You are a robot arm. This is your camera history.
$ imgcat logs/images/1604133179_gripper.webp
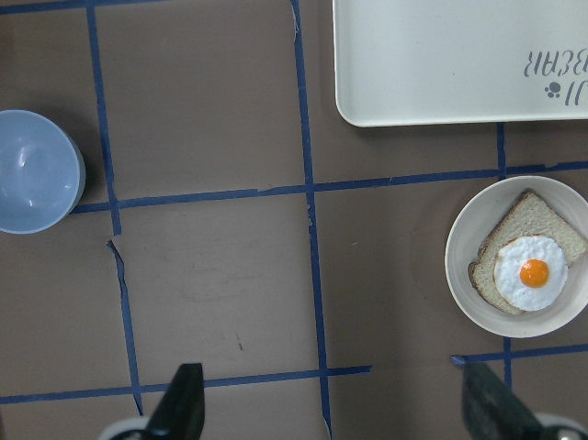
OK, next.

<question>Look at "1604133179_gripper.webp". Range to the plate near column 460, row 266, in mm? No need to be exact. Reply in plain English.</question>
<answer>That's 526 mm.</answer>
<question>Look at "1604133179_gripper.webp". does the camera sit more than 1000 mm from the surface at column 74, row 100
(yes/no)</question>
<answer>No</answer>
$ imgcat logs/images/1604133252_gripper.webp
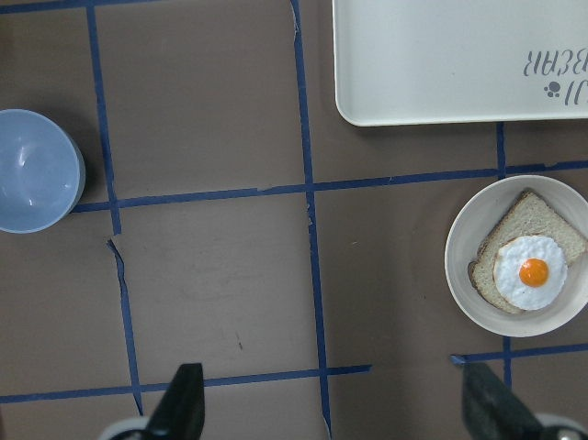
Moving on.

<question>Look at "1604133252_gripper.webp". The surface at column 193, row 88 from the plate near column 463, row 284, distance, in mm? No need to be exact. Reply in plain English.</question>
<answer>Roughly 406 mm in a straight line.</answer>
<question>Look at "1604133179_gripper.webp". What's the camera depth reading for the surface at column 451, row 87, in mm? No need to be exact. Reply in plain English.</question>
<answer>512 mm from the camera.</answer>
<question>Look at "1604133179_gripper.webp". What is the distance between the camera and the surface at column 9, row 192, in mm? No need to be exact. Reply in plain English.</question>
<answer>The surface at column 9, row 192 sits about 502 mm away.</answer>
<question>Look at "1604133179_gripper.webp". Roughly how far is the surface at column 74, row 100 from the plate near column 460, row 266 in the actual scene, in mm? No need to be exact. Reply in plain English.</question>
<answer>My estimate is 505 mm.</answer>
